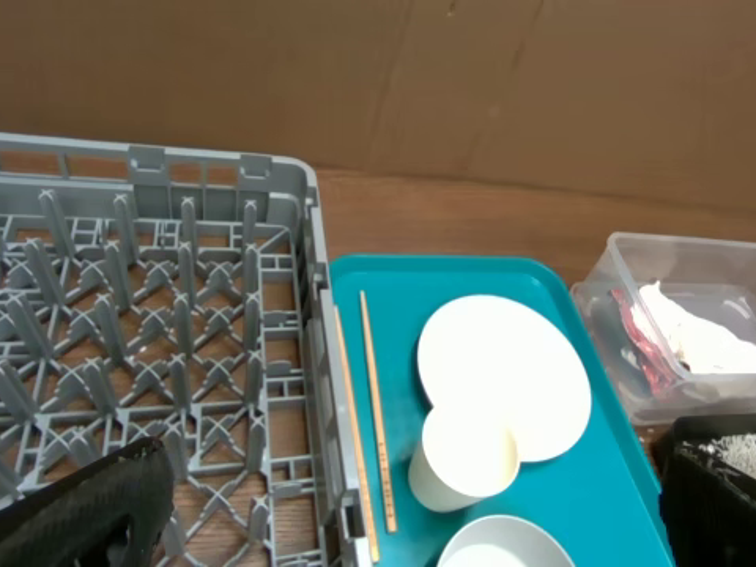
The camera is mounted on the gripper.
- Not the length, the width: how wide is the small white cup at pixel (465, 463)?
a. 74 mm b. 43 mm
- a
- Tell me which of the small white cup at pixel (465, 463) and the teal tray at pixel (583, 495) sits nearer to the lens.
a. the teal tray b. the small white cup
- b
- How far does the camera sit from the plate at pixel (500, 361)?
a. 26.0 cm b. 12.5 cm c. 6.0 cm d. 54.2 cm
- d
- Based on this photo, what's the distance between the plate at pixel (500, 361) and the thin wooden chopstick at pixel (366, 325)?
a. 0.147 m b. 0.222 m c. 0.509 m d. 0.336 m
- a
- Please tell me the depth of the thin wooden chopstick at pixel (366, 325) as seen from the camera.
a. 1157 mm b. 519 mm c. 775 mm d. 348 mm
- b
